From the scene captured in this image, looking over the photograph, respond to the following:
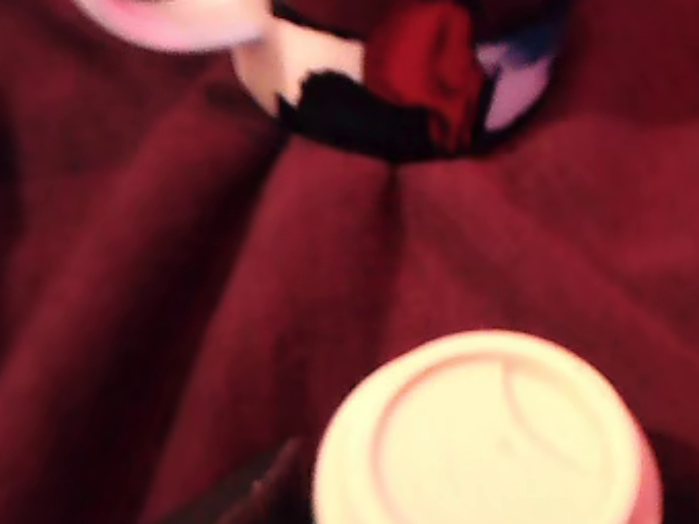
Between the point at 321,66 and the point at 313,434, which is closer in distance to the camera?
the point at 313,434

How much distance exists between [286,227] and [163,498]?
51 mm

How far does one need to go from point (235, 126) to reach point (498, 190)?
0.171 ft

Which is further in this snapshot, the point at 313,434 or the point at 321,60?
the point at 321,60

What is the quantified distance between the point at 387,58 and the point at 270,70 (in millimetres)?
26

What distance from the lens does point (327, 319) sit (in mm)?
150

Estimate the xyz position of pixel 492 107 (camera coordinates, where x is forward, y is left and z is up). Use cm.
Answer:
(18.3, -2.8, 3.1)

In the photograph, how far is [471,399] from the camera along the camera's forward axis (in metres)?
0.098

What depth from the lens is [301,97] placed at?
7.18 inches

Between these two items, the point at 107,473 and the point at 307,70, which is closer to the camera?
the point at 107,473

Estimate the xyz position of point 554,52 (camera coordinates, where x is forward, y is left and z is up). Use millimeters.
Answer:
(187, -42, 43)

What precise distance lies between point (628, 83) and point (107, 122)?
11.2 centimetres

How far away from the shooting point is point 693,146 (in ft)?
0.624

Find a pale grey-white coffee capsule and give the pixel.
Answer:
[488,502]

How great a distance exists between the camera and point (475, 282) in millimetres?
162

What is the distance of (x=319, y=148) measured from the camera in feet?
0.594

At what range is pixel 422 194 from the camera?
0.590 feet

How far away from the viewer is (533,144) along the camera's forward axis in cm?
18.9
